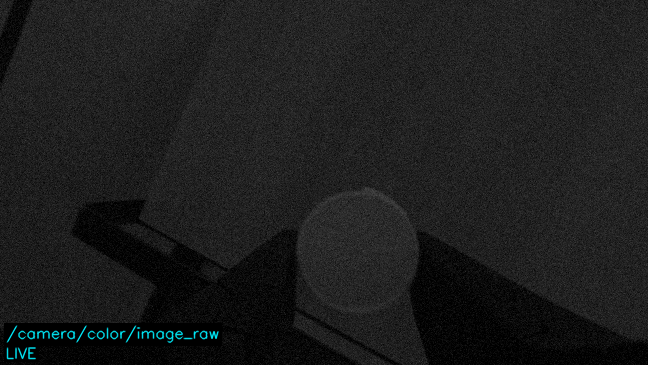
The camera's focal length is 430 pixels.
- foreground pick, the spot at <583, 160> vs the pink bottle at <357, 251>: pink bottle at <357, 251>
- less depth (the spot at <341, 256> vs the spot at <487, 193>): spot at <341, 256>
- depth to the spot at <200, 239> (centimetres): 16
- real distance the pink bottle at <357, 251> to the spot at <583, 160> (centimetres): 9
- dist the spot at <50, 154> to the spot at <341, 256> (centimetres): 145
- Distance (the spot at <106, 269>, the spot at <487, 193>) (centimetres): 133
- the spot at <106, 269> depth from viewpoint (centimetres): 125
